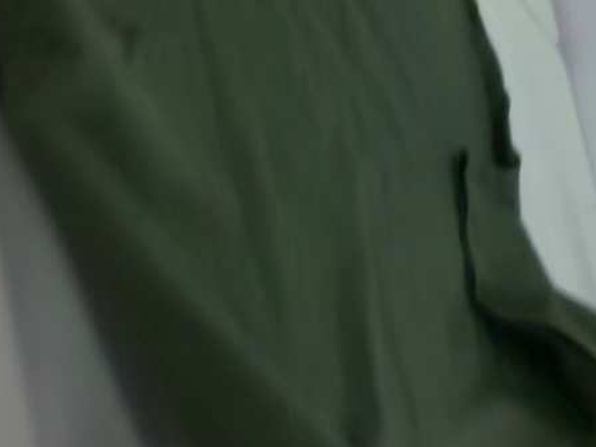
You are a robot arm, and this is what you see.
Between the shirt near (x=301, y=250) and pixel (x=530, y=141), the distance is 47 cm.
Seen from the camera, pixel (x=74, y=361) lies at a depth of 22 cm.
The camera is separated from pixel (x=0, y=28) by 22 cm.
The camera is separated from pixel (x=530, y=141) by 74 cm.
Along the camera's viewing axis, the shirt near (x=301, y=250) is 33 cm out.
Between pixel (x=207, y=238) and pixel (x=422, y=15), the one lying at greater depth is pixel (x=422, y=15).
The distance from the camera to pixel (x=57, y=14) is 23 cm.
